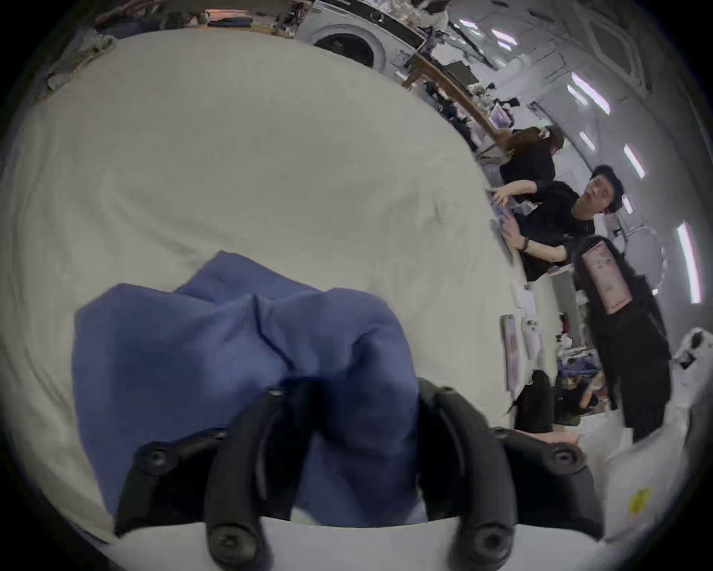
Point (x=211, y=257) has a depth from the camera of 124 mm.
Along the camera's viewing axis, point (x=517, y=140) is 883 mm out.
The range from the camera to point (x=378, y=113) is 338 mm.
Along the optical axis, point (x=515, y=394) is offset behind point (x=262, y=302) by 230 mm.
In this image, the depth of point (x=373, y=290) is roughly 194 mm.
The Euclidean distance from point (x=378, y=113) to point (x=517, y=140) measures 1273 mm.
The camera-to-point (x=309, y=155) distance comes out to 199 mm.
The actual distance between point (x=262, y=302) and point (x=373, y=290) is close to 110 mm.
